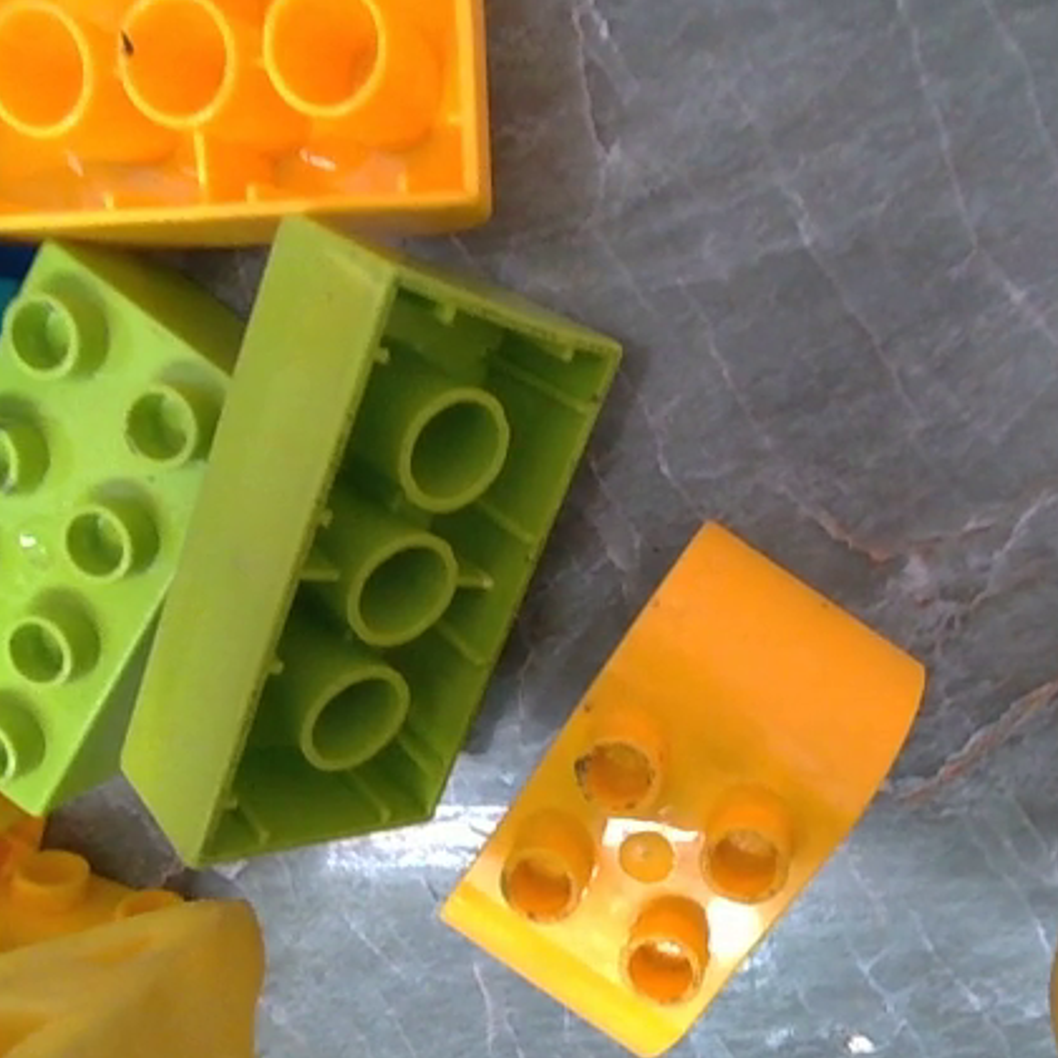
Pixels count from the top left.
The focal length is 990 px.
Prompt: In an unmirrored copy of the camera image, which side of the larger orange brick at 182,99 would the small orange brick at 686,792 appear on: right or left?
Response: right

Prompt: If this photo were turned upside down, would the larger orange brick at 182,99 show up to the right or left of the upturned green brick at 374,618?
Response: right

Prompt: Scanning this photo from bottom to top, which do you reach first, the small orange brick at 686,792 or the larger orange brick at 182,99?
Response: the small orange brick

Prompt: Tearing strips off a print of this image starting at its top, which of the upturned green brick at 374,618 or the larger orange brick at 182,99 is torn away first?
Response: the larger orange brick

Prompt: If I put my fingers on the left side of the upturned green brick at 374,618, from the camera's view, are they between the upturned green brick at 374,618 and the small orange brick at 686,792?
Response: no

